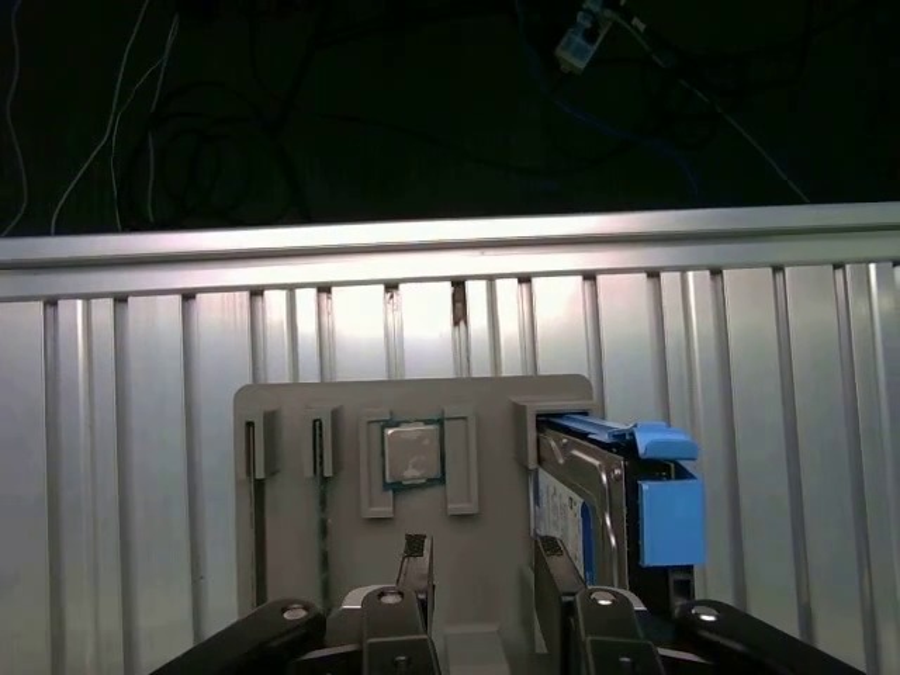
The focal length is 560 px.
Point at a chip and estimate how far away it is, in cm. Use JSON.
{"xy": [412, 453], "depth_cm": 31.0}
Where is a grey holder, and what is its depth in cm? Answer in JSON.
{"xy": [281, 401], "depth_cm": 31.8}
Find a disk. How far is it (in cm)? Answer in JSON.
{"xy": [584, 478], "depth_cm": 21.1}
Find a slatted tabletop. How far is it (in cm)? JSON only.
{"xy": [141, 422], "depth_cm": 32.1}
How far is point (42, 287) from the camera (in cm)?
32.3
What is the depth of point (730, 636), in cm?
10.0
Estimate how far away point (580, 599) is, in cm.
10.7
